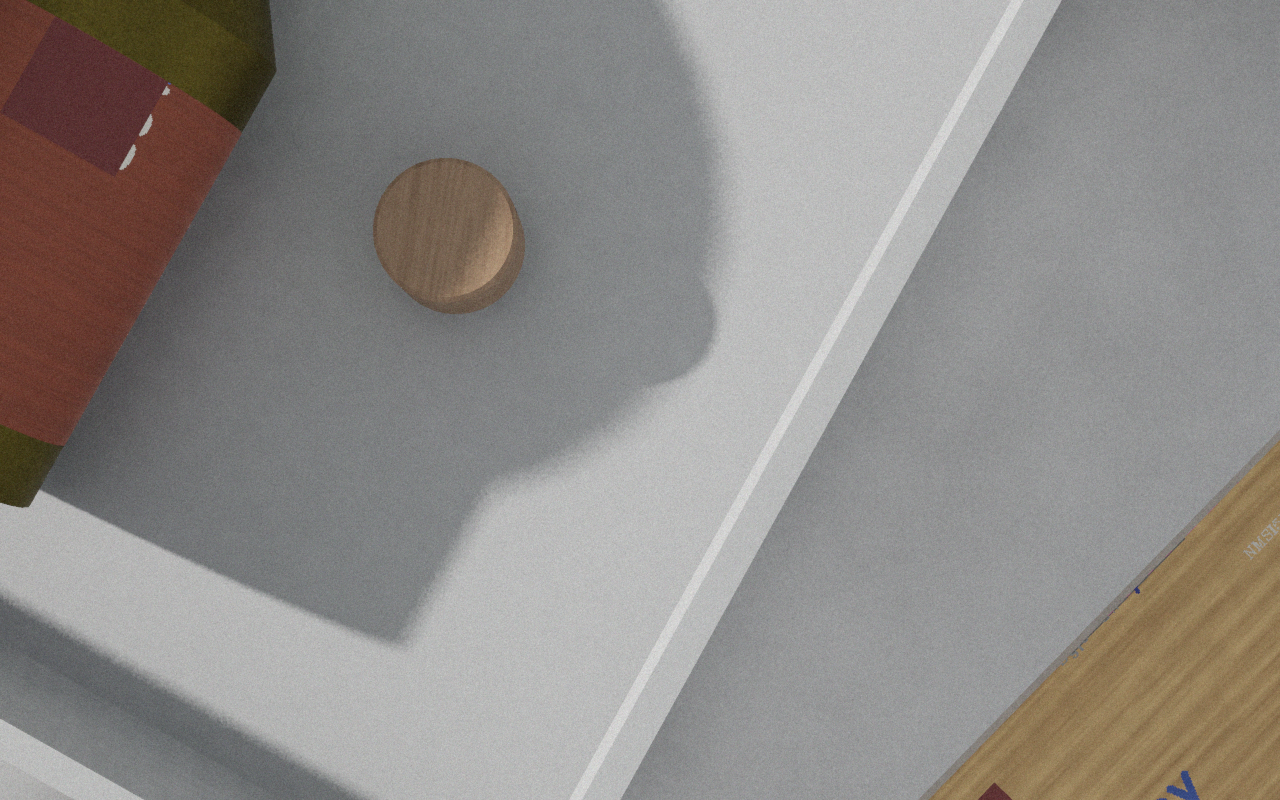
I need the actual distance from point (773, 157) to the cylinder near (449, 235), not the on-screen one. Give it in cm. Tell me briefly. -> I'd say 8.0 cm.
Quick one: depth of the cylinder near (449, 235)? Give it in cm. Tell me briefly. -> Roughly 49.3 cm from the viewpoint.
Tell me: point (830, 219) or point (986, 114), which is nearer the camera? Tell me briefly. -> Point (986, 114) sits closer.
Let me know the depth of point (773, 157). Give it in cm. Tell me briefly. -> Roughly 52.4 cm.
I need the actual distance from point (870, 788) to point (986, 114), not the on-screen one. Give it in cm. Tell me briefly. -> My estimate is 15.9 cm.
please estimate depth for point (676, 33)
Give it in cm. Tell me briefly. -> About 52.5 cm.
